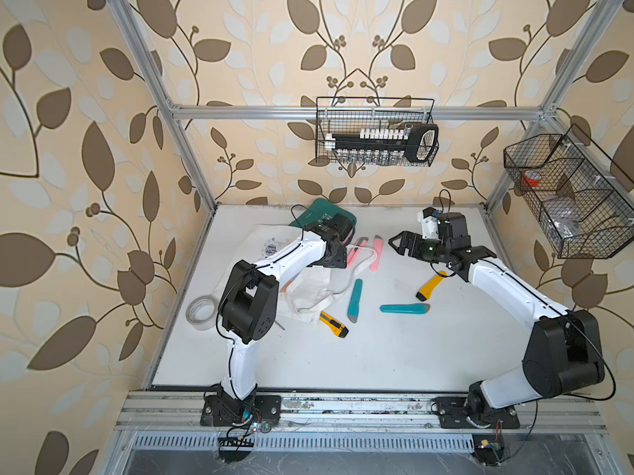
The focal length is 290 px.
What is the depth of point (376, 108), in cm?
92.5
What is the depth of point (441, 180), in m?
1.170
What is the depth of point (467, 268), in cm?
61.7
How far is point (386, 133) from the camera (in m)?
0.827
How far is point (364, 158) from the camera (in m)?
0.900
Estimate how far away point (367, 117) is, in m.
0.927
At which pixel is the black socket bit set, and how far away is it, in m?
(418, 142), 0.851 m
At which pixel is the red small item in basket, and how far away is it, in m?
(530, 177), 0.893 m
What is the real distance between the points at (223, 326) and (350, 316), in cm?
44.9
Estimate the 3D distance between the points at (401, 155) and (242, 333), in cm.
66.8
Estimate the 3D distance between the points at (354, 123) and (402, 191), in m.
0.392
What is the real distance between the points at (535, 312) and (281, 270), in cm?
43.7
